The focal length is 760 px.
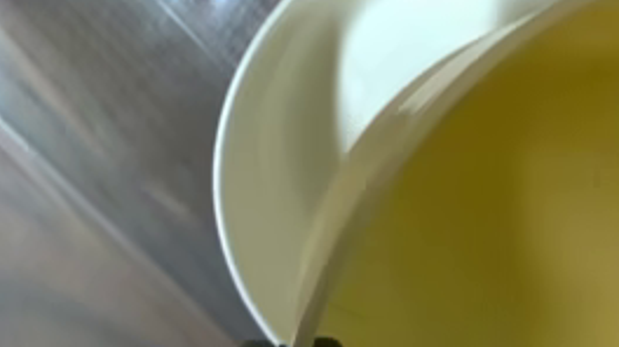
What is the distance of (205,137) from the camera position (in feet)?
0.702

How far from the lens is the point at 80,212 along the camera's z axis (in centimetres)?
22.4

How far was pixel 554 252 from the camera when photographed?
0.133 metres

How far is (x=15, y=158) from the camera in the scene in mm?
219

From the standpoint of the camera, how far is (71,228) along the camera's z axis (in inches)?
8.88

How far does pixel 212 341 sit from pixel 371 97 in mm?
91

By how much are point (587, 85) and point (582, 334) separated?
0.145 ft

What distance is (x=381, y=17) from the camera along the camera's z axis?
0.193 metres

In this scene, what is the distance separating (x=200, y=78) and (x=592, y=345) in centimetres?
12.1

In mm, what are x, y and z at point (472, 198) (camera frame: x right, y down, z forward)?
(27, 4, 127)

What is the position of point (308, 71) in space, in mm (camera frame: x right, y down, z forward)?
(0, -26, 193)

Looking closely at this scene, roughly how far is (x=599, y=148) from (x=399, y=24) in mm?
79

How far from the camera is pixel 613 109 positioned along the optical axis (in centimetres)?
12.5

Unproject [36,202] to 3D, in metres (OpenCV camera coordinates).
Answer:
(-0.081, 0.009, 0.224)

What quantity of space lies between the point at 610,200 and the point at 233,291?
4.97 inches

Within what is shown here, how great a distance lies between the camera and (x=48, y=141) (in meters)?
0.217

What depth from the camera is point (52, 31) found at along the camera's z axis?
0.679ft

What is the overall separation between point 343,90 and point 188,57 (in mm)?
44
